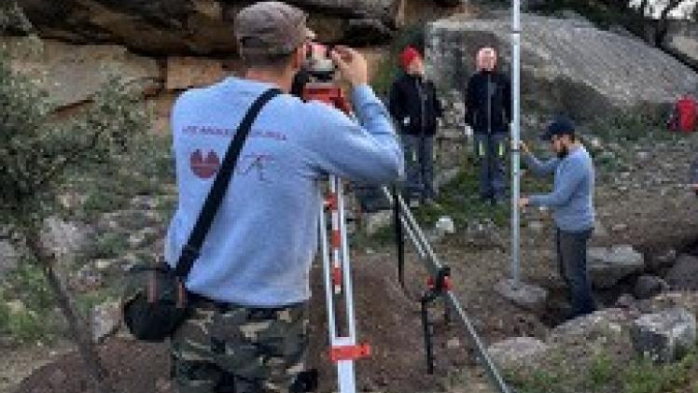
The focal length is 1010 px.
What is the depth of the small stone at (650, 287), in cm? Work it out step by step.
Edges: (633, 287), (668, 287)
Actual size ≈ 34.8 cm
Size in the image = 668 - 633 = 35 px
Distance = focal length × actual size / size in the image = 1010 × 34.8 / 35 = 1004.2 cm
